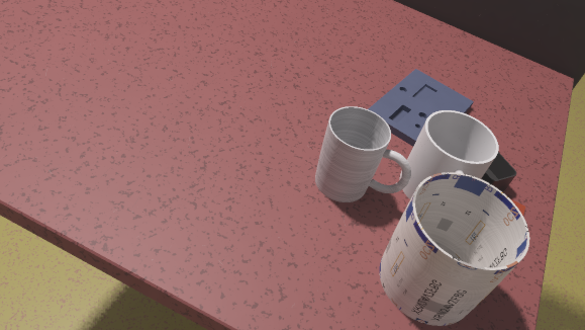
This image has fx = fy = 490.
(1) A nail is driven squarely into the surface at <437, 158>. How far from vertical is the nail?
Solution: 90 deg.
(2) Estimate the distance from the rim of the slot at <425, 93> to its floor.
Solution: 0.004 m.
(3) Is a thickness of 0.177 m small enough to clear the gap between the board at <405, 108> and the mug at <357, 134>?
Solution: No.
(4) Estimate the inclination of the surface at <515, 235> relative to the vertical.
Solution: 0 deg.
